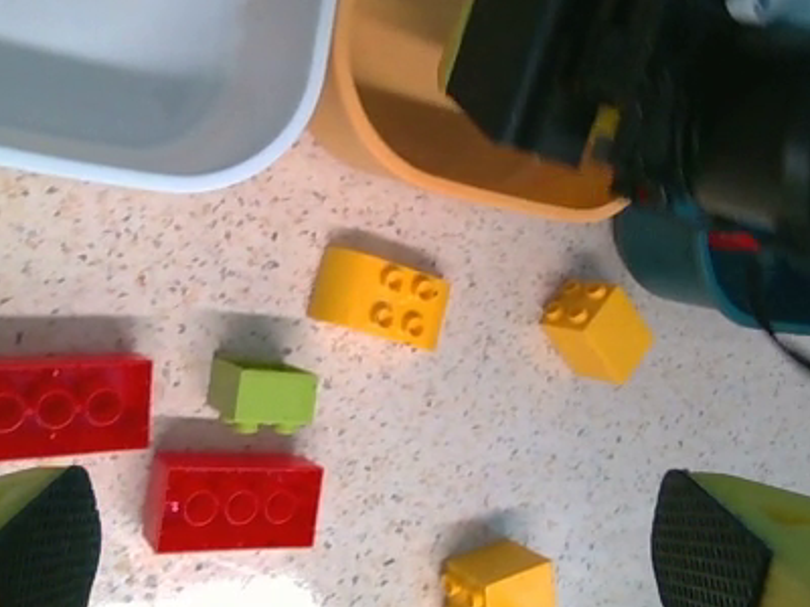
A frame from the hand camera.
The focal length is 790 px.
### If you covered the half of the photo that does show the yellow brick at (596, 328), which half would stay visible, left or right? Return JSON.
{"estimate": "left"}

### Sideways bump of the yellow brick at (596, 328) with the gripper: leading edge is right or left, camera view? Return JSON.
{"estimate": "right"}

